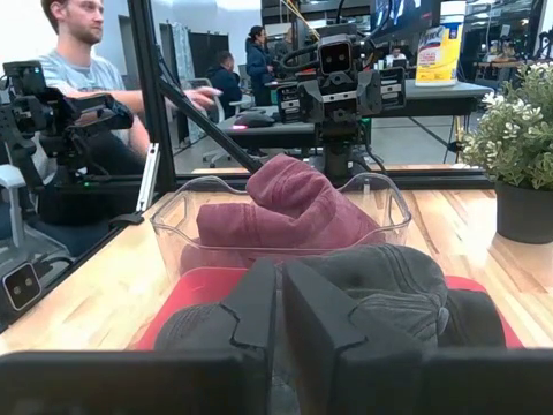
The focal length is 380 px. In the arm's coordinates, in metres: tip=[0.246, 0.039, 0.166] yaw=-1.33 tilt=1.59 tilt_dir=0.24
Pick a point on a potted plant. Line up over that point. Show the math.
Potted plant: at (542, 142)
Going straight down, the gripper lands: below the image
Error right in the image ~ 0.315 m
Error up in the image ~ 0.309 m
Image right, in the arm's axes = (cos(yaw), sin(yaw)) = (cos(-1.33), sin(-1.33)) = (0.238, -0.971)
Image up, in the arm's axes = (-sin(yaw), cos(yaw)) = (0.971, 0.238)
Move = error right * image right + error up * image up = 0.315 * (0.238, -0.971) + 0.309 * (0.971, 0.238) = (0.375, -0.232) m
New position = tip + move = (0.246, 0.039) + (0.375, -0.232) = (0.621, -0.193) m
Length of the move = sqrt(0.375**2 + (-0.232)**2) = 0.441 m
Lined up to begin with (within 0.02 m)? 0.441 >= 0.02, so no
